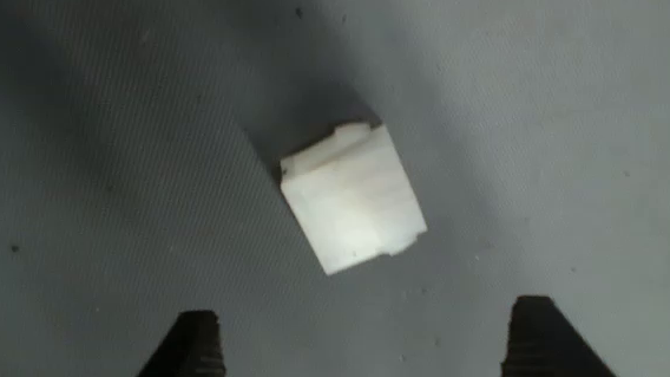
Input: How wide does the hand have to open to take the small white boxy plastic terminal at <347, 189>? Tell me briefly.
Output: Somewhere near 0.025 meters.
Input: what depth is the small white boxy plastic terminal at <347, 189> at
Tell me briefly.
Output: It's 0.153 meters away.
